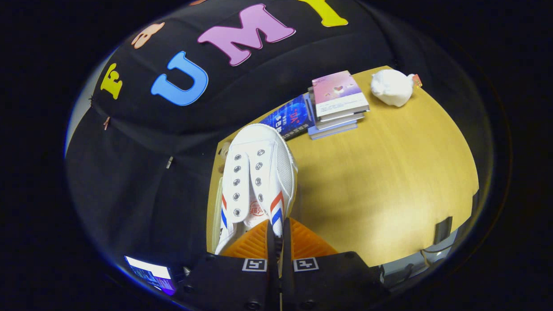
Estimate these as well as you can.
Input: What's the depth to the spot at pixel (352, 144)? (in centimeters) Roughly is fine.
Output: 40 centimeters.
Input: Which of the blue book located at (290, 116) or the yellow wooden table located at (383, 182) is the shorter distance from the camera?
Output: The yellow wooden table.
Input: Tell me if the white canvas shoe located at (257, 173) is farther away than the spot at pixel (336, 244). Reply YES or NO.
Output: NO.
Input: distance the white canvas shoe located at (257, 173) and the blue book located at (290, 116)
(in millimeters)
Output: 445 millimeters.
